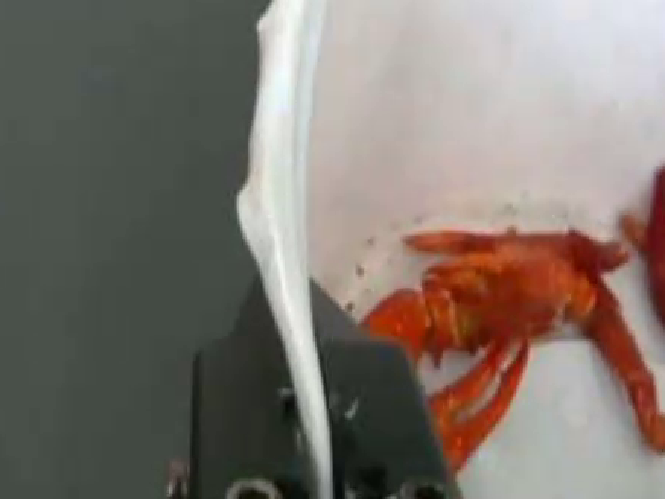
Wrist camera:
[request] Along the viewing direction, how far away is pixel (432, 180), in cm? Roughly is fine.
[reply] Approximately 22 cm.
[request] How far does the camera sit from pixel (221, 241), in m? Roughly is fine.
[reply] Approximately 0.22 m.
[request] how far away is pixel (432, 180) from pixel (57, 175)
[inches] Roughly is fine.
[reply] Approximately 4 in.
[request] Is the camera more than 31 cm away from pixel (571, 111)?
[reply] No.
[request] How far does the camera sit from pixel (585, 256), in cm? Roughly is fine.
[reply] Approximately 23 cm.
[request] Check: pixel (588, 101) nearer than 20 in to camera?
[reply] Yes.
